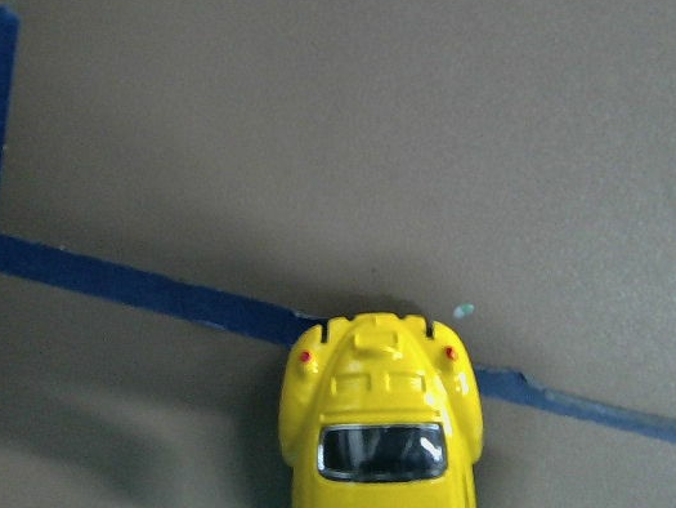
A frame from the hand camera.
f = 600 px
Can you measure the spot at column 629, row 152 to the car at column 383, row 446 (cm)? 9.1
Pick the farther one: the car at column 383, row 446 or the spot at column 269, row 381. spot at column 269, row 381
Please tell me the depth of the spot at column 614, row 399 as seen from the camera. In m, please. 0.157
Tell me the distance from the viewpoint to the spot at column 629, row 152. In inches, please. 5.6
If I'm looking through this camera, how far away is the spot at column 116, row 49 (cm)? 14.2
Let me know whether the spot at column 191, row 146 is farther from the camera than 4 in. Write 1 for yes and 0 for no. 1
